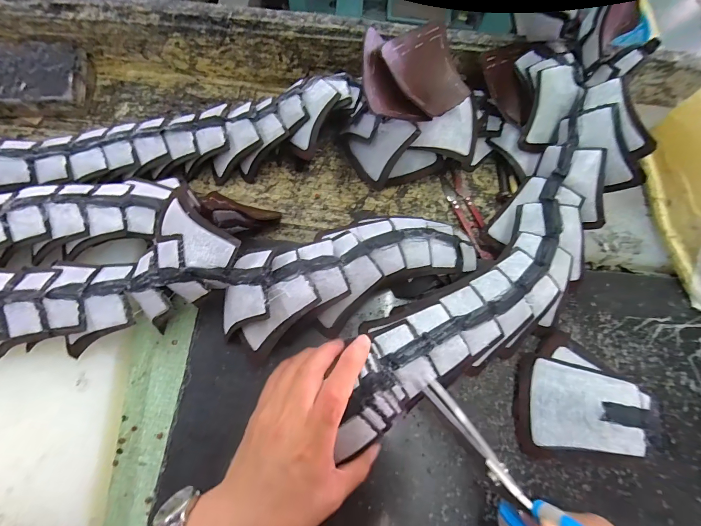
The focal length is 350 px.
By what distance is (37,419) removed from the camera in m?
0.279

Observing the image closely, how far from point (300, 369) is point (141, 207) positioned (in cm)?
20.3

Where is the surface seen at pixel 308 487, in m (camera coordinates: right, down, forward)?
(-0.026, 0.138, 0.212)

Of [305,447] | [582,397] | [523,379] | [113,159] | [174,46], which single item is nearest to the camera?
[305,447]

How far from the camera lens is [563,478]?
0.894ft

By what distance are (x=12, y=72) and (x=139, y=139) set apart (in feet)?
0.564

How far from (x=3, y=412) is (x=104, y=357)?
8.1 centimetres

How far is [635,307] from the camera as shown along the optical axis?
12.56 inches

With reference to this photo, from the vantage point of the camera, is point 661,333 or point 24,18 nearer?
point 661,333

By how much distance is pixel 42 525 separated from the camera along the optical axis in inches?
10.10

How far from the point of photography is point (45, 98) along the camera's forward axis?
375mm

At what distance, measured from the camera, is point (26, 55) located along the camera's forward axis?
378 millimetres

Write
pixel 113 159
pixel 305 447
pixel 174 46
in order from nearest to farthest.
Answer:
pixel 305 447 < pixel 113 159 < pixel 174 46

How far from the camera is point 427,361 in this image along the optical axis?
26.2 cm

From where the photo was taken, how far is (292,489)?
0.206 metres

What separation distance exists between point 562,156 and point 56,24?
54.1 cm

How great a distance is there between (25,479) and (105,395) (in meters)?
0.074

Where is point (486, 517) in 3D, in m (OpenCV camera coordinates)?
(0.102, 0.192, 0.260)

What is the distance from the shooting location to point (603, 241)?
341 mm

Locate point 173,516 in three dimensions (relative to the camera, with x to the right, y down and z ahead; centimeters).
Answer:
(-11.0, 15.7, 21.4)

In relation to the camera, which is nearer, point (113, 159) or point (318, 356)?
point (318, 356)

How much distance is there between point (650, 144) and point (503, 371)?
0.225 metres

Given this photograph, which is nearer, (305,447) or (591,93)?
(305,447)
